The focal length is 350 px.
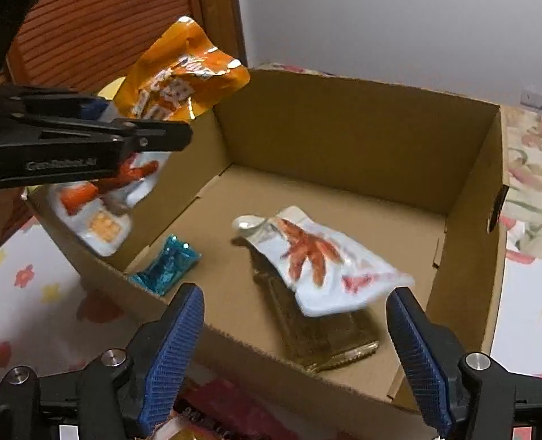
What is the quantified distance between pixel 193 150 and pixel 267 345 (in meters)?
0.221

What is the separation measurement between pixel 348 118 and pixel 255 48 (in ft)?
7.153

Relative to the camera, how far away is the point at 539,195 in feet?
2.244

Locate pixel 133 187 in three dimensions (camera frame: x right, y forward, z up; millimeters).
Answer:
(-93, 222, 21)

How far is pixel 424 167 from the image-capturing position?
0.290m

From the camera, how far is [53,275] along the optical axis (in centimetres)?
33.0

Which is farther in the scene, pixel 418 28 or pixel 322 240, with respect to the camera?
pixel 418 28

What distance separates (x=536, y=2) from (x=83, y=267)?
2003mm

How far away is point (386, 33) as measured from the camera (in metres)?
1.675

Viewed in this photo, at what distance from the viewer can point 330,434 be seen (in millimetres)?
192

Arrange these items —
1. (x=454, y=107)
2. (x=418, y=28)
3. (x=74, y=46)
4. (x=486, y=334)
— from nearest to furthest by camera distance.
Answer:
(x=486, y=334)
(x=454, y=107)
(x=74, y=46)
(x=418, y=28)

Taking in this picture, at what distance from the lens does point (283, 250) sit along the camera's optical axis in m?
0.268

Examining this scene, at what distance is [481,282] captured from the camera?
14.1 cm

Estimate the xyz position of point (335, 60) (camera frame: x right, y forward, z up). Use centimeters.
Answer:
(38.7, 196.0, 98.1)

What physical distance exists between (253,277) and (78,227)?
0.149 metres

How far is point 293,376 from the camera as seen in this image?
122 mm

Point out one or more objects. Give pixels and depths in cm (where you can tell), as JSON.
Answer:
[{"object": "small blue packet", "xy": [168, 265], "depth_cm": 29.7}, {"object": "open cardboard box", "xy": [468, 186]}, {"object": "white chicken-feet packet", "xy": [321, 265], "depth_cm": 24.2}, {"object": "gold packet", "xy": [326, 333], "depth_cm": 23.1}]

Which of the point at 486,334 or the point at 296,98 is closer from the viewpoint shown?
the point at 486,334
